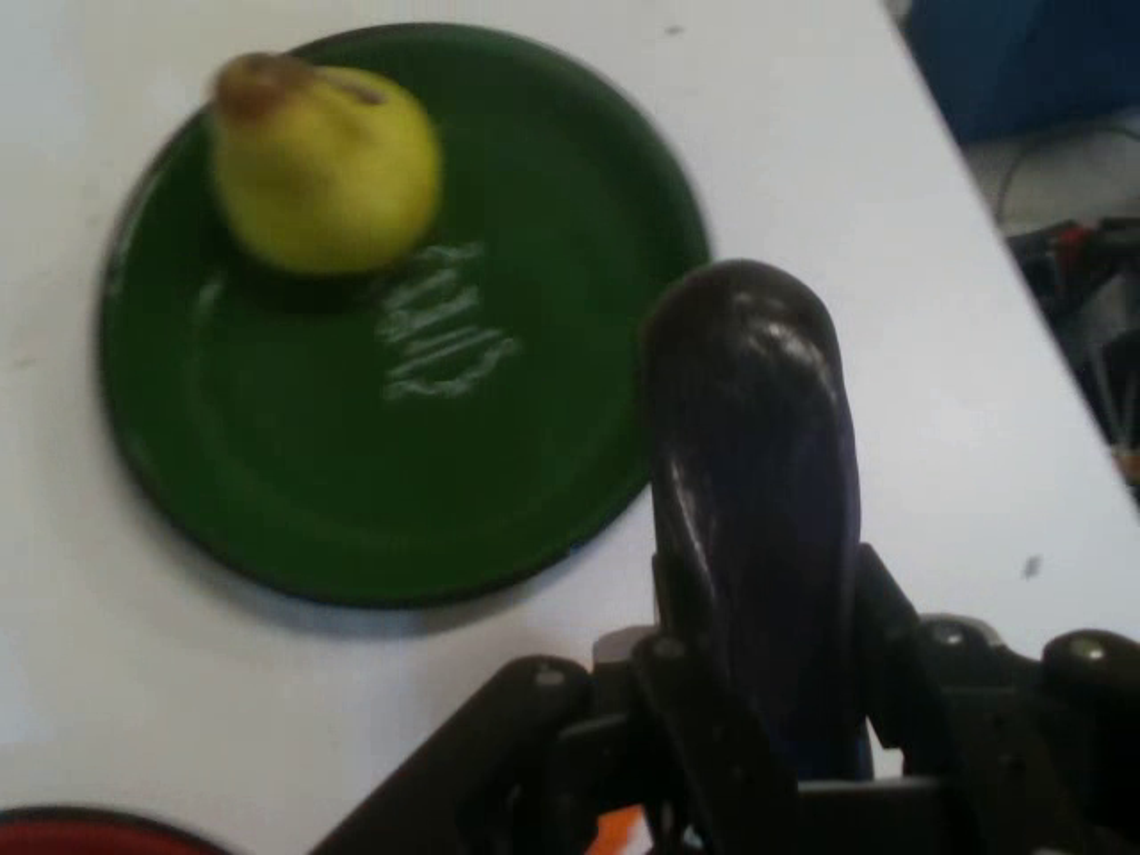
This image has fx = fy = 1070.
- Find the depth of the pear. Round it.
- About 36 centimeters
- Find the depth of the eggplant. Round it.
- About 16 centimeters
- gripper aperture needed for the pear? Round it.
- About 8 centimeters
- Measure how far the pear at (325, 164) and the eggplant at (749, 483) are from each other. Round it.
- About 25 centimeters
